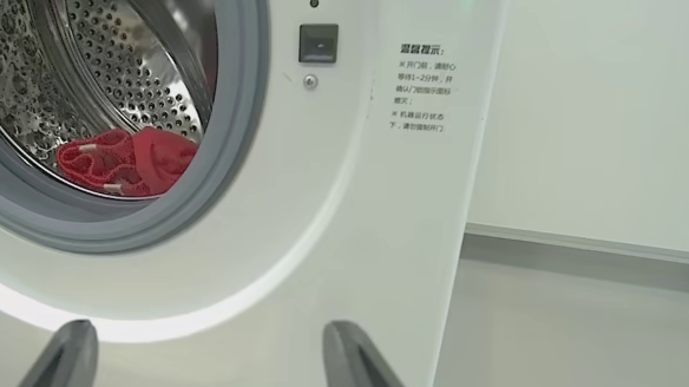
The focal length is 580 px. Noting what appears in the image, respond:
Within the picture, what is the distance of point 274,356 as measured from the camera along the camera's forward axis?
1.387 feet

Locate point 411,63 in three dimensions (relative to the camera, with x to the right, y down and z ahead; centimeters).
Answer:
(3.1, -6.5, 34.0)

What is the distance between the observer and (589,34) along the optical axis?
35.66 inches

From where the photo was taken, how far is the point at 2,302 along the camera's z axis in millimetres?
449

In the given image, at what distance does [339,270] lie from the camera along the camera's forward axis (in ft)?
1.27

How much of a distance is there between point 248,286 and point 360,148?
13.2 centimetres

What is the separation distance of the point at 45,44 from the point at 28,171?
1.037ft

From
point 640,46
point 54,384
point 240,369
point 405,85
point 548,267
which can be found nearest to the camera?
point 54,384

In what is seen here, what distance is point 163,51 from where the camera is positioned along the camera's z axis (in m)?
0.74

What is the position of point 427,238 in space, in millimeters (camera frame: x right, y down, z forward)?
(47, 28, 373)

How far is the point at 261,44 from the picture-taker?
36.6 cm

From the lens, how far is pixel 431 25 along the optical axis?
334 millimetres

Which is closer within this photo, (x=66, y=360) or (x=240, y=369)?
(x=66, y=360)

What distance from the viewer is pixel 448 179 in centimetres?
35.9

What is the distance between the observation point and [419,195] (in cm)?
36.4

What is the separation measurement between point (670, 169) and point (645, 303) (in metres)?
0.21

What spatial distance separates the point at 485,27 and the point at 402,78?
43 millimetres

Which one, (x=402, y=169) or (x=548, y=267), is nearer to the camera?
(x=402, y=169)

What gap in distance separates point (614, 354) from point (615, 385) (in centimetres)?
7.2

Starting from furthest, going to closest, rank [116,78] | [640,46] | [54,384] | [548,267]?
[548,267], [640,46], [116,78], [54,384]

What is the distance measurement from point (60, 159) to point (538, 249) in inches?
35.22

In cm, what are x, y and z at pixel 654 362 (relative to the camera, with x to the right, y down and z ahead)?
(40.7, 23.0, 86.0)

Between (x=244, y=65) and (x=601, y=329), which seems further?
(x=601, y=329)
